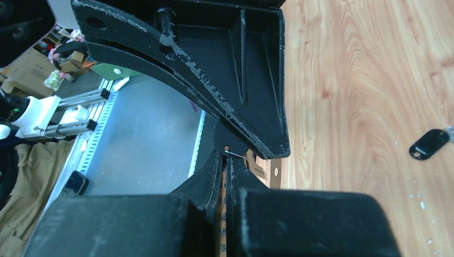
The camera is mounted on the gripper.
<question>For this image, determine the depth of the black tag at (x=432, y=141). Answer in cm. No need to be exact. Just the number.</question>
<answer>28</answer>
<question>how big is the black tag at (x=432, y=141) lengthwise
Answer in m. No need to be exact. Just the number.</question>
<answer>0.05</answer>
